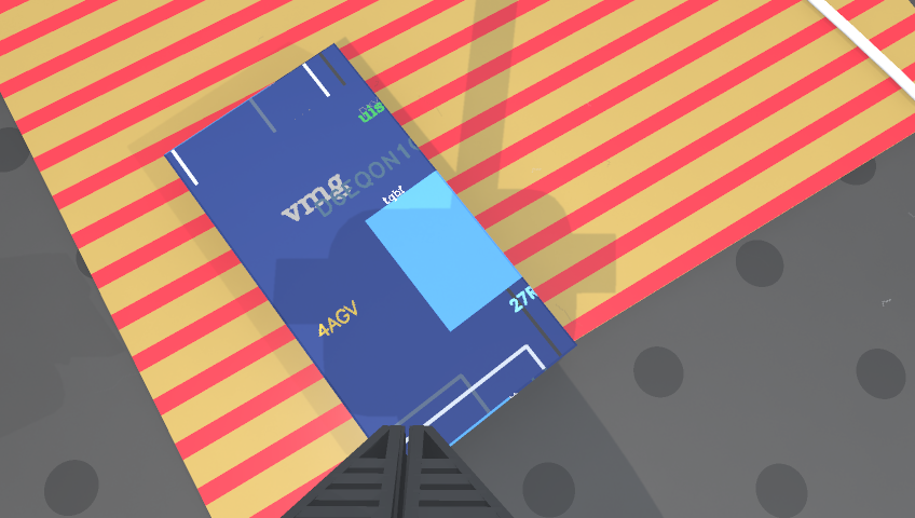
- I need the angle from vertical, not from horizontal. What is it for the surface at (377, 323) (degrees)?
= 90
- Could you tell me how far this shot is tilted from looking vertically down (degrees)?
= 14
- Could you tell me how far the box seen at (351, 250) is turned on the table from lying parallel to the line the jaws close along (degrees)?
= 52
